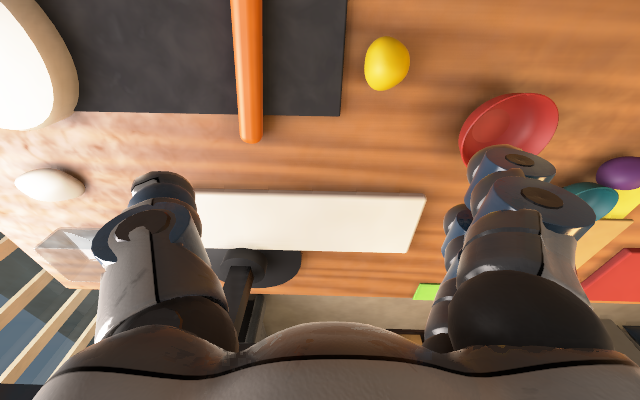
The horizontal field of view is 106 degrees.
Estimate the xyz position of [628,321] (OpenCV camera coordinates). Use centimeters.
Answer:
(288.2, 113.5, 225.3)

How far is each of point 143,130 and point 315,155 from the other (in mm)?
282

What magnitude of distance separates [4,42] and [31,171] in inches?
9.39

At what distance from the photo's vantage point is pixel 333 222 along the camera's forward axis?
0.481m

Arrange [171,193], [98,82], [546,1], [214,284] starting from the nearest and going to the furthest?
[214,284], [171,193], [546,1], [98,82]

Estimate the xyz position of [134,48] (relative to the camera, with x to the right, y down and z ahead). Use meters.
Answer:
(-0.240, -0.196, 0.312)

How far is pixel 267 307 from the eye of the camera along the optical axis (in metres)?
2.236

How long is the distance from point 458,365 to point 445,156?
0.429m

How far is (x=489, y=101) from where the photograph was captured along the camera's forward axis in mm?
323

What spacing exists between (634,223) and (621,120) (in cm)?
28.4

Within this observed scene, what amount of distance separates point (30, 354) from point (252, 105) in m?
1.035

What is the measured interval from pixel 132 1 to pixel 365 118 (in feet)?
1.054

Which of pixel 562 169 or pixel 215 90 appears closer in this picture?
pixel 215 90

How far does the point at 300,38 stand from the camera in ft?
0.990

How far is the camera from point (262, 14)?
0.288m

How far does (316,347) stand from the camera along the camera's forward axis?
0.034 metres

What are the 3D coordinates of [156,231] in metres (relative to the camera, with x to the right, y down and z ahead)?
(-0.048, 0.009, 0.071)

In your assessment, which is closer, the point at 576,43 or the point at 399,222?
the point at 576,43

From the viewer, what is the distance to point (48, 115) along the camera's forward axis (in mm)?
335

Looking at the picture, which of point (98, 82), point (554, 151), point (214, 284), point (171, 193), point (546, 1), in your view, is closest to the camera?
point (214, 284)

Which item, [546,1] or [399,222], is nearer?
[546,1]

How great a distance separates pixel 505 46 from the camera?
12.17 inches

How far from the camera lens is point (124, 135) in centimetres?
39.7
